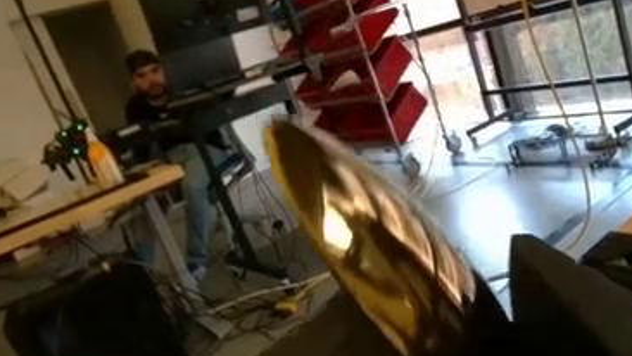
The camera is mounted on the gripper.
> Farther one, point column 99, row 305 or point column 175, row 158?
point column 175, row 158
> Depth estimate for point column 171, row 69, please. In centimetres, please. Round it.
263
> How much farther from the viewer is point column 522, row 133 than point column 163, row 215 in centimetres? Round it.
91
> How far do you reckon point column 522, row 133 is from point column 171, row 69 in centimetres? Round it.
227
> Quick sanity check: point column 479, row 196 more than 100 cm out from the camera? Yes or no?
yes
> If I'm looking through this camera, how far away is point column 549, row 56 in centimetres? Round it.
338
